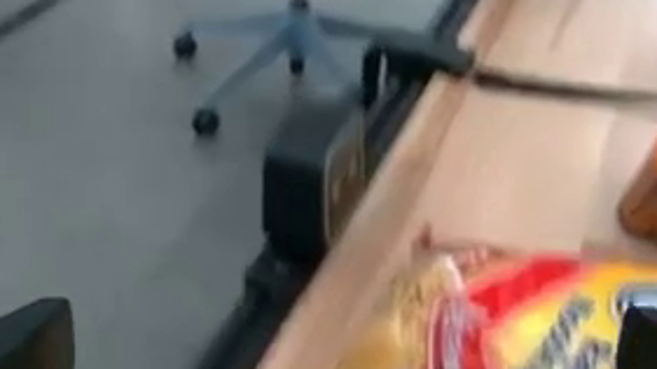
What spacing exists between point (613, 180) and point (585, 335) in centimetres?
16.3

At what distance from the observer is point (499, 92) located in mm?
434

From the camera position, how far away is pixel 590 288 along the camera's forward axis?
24.6 cm

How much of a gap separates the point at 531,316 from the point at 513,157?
0.530 feet

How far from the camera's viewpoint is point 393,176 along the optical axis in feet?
1.204

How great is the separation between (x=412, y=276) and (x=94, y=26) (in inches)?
84.50

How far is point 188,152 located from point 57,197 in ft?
1.035

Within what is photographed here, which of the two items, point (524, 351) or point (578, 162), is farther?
point (578, 162)

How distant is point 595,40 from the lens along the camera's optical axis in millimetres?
488

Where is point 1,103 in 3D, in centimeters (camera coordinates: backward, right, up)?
(-187.1, -82.8, 20.4)

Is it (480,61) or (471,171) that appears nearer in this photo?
(471,171)

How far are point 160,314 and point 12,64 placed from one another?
1035 millimetres

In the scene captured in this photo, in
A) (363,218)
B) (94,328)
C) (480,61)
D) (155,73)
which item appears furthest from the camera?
(155,73)

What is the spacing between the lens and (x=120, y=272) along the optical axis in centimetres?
143.7

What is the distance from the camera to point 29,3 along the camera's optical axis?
7.593ft

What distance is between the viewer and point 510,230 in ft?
1.119

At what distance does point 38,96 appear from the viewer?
190.2 centimetres

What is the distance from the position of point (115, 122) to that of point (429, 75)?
4.972 ft

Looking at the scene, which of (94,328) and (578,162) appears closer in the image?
(578,162)

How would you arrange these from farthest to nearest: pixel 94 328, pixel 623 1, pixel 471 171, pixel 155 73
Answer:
pixel 155 73 → pixel 94 328 → pixel 623 1 → pixel 471 171

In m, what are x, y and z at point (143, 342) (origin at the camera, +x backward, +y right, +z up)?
(-1.308, -0.325, -0.277)

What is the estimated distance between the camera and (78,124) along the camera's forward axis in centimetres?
182.0

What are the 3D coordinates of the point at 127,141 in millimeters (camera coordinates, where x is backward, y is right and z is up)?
(-1780, -479, 102)
